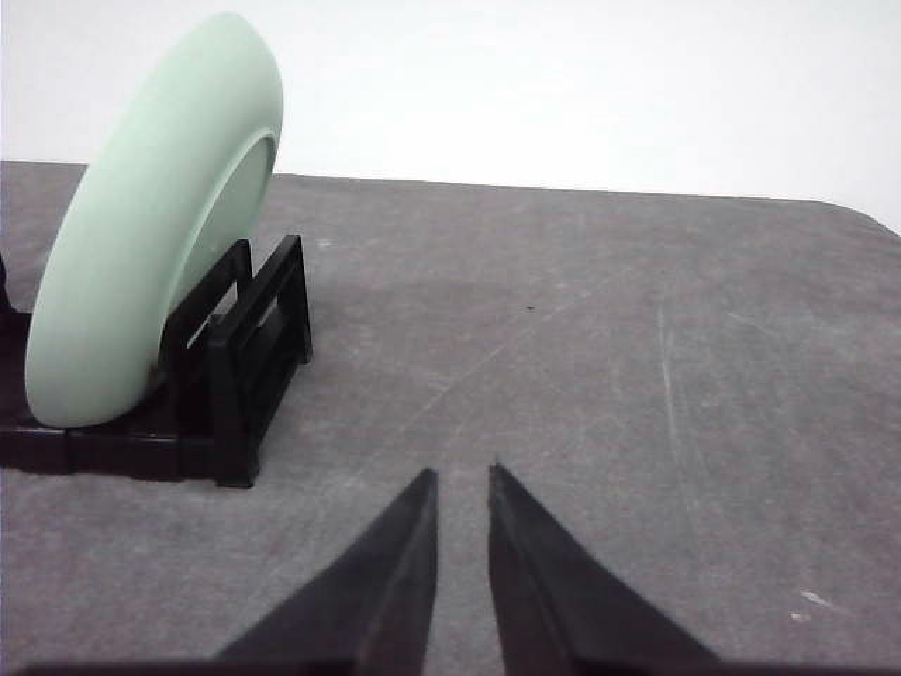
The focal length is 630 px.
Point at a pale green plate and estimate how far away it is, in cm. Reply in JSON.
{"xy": [173, 189], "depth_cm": 22.1}
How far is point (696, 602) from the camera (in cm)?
25.4
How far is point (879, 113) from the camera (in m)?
0.670
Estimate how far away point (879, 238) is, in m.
0.623
